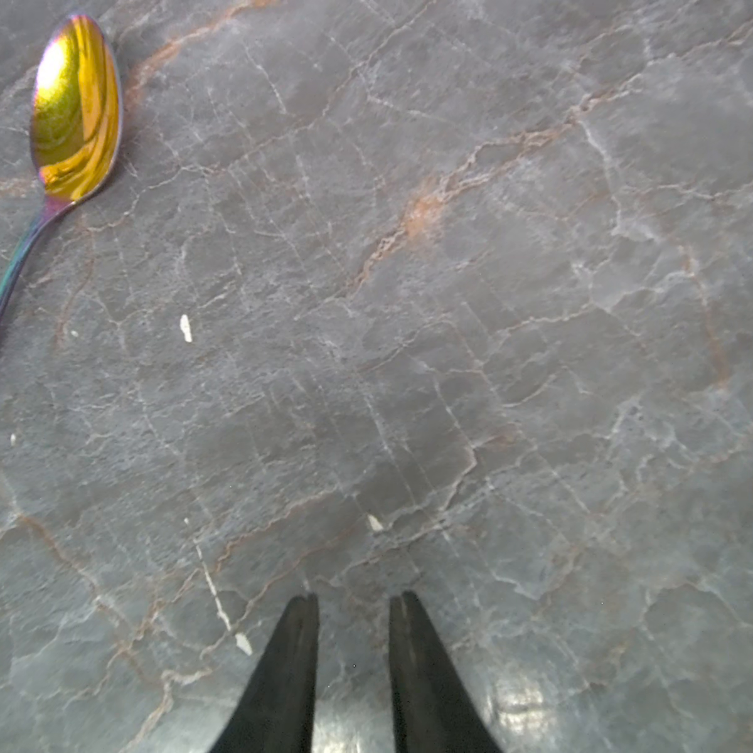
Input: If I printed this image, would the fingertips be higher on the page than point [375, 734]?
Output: yes
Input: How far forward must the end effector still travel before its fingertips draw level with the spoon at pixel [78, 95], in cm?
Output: 9.5 cm
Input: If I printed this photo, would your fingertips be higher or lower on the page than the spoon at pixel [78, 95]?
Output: lower
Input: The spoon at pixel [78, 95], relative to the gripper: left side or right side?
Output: left
